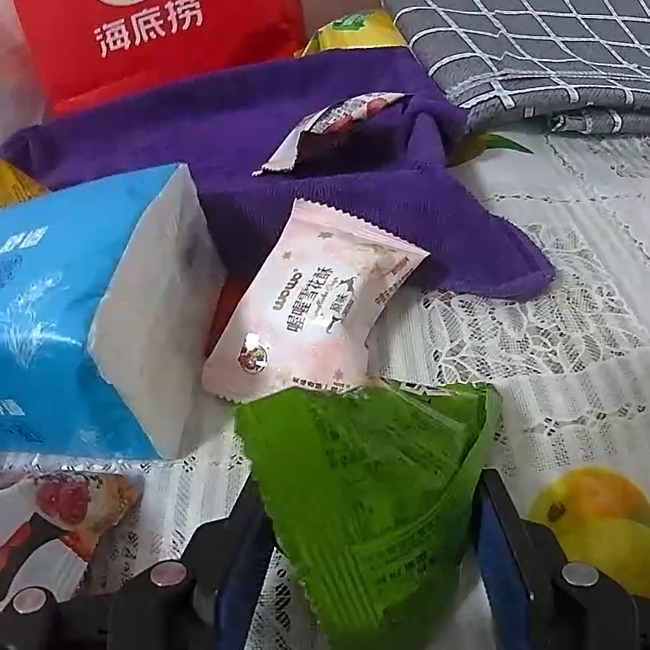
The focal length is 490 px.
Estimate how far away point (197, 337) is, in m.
0.161
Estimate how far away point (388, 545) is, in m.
0.083
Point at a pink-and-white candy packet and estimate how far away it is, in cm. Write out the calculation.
Position in the image: (302, 323)
Opposite edges: (249, 286), (365, 345)
Span in the image = sqrt((365 - 249)^2 + (345 - 286)^2) = 130 px
Real span ≈ 4.0 cm
Distance = focal length * real span / span in the image = 490 * 4.0 / 130 = 15.1 cm
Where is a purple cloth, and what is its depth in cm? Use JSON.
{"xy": [219, 124], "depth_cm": 30.4}
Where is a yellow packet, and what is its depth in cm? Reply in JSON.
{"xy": [1, 184], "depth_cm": 22.4}
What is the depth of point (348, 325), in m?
0.145
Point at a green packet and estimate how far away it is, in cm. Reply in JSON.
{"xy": [367, 478], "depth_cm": 8.0}
